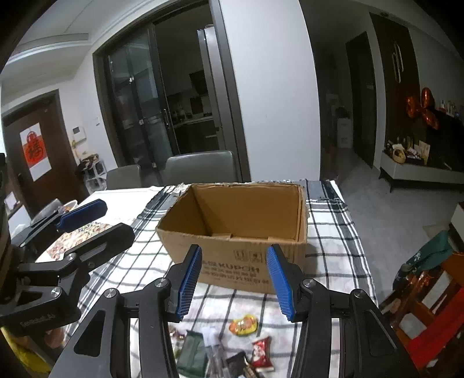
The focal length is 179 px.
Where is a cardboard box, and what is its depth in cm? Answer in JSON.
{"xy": [232, 220], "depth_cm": 40.4}
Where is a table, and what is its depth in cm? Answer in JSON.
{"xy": [121, 198], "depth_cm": 79.5}
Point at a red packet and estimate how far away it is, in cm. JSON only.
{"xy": [261, 353], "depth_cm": 18.9}
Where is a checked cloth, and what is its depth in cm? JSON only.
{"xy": [333, 241], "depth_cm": 36.6}
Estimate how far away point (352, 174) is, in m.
2.034
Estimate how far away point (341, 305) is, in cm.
5.9
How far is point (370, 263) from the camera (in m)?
0.970
